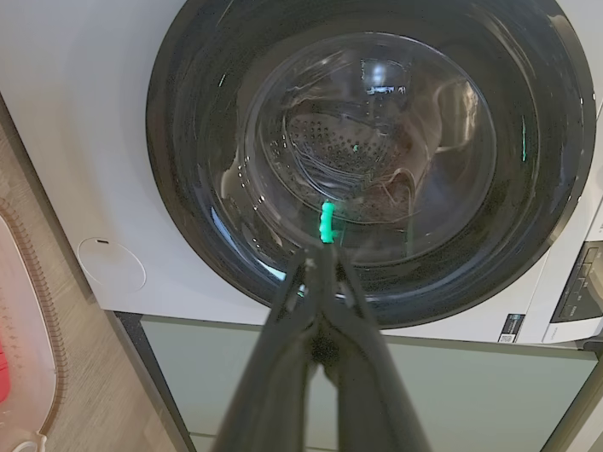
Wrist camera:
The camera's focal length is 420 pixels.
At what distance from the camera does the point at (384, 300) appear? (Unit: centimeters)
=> about 55.9cm
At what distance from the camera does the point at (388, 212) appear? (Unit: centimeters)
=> about 52.6cm
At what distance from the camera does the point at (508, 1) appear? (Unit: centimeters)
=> about 32.2cm
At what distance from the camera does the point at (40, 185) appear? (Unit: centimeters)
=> about 63.1cm
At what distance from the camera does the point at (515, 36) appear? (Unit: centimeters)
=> about 33.8cm
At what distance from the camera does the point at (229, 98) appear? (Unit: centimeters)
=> about 45.4cm
